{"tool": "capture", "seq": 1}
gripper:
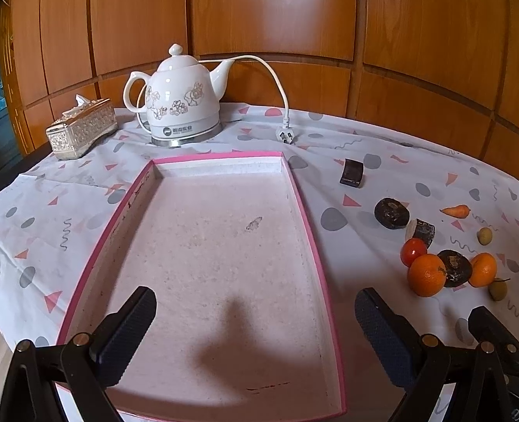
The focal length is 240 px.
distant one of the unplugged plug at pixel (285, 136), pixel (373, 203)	The unplugged plug at pixel (285, 136).
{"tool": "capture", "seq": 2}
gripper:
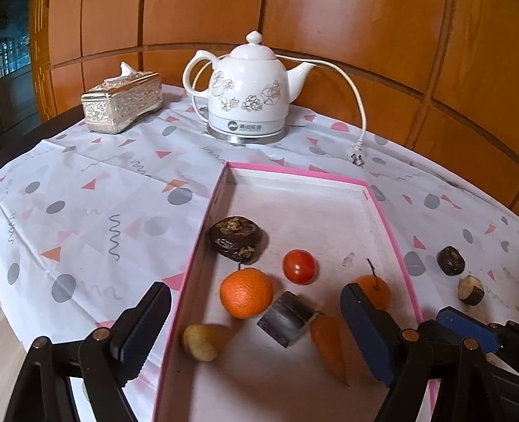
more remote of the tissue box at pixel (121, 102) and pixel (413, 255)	The tissue box at pixel (121, 102).
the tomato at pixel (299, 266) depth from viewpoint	0.189 meters.
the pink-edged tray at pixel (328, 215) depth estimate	0.276 meters.
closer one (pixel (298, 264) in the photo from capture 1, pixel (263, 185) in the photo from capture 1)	Pixel (298, 264) in the photo from capture 1.
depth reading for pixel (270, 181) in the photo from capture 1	0.308 meters.
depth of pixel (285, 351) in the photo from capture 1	0.143 meters.
